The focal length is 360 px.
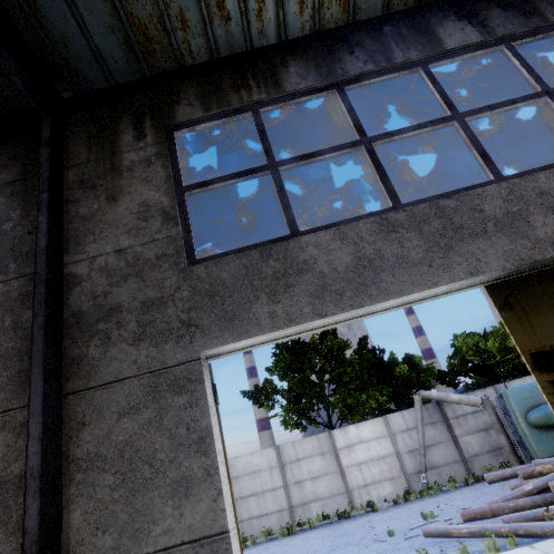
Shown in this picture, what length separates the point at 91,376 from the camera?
3.16 meters

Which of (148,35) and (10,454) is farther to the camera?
(148,35)

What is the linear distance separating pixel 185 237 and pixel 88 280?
1058 mm

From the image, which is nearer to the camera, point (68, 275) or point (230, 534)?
point (230, 534)

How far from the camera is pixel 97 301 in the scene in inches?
138

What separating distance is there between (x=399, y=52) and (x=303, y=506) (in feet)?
60.4

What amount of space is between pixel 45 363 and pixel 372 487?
1794 cm

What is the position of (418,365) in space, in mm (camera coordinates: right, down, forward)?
(10143, 6399, 25334)

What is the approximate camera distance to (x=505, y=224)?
3445 millimetres

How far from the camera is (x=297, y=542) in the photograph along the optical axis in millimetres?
13728

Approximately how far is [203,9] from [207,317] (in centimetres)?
386

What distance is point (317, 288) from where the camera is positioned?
333cm

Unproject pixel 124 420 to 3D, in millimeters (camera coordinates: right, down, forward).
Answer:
(-1291, 1223, 2953)

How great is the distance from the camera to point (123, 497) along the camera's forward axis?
106 inches

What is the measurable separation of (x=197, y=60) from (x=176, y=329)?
3815 millimetres

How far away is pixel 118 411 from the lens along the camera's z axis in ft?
9.81

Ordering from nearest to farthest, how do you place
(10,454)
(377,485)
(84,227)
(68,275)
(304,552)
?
(10,454), (68,275), (84,227), (304,552), (377,485)

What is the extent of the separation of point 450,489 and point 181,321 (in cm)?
1733

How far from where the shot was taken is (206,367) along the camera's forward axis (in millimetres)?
3247

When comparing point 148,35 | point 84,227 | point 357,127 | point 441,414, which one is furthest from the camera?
point 441,414

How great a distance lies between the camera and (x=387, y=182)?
388cm

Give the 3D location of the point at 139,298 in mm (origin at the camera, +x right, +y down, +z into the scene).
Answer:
(-1338, 218, 3465)

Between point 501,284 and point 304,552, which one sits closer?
point 501,284
